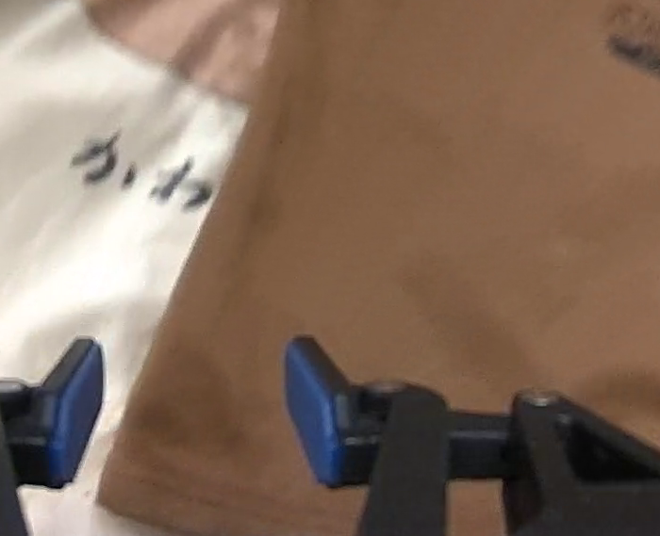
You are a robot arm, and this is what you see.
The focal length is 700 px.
<question>Tell me how far into the scene the point at x=483, y=361 sits, measured from the camera. In centimetres, please.</question>
<answer>23.9 cm.</answer>
<question>So how far away from us is the point at x=148, y=455 in this picture in centimetres?</question>
<answer>18.5 cm.</answer>
<question>Which is nearer to us in this shot, the point at x=633, y=287 or the point at x=190, y=271?</question>
<answer>The point at x=190, y=271.</answer>
<question>What's the depth of the point at x=338, y=64 in this frame in centimetres?</question>
<answer>25.2 cm.</answer>
